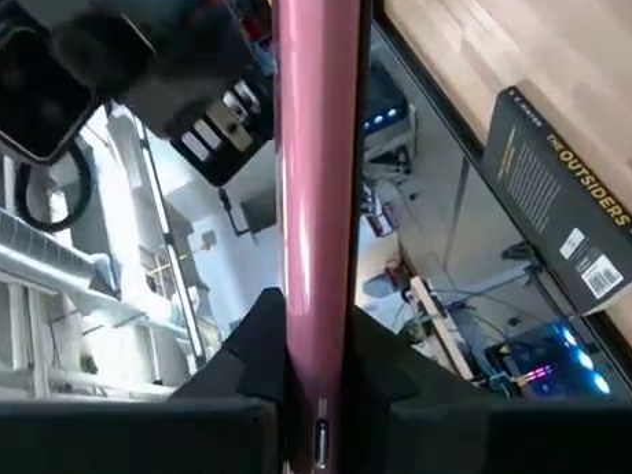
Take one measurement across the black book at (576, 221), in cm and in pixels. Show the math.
Real span ≈ 21.3 cm
Edges: (493, 110), (626, 287)
Span in the image = √((626 − 493)² + (287 − 110)²) = 221 px
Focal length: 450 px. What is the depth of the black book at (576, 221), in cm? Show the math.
Depth = focal length × real span / span in the image = 450 × 21.3 / 221 = 43.4 cm
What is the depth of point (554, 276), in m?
0.501
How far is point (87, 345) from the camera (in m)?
3.633
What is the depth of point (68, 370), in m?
3.398
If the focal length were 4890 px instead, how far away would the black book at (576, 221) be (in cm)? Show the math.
Depth = focal length × real span / span in the image = 4890 × 21.3 / 221 = 471.3 cm
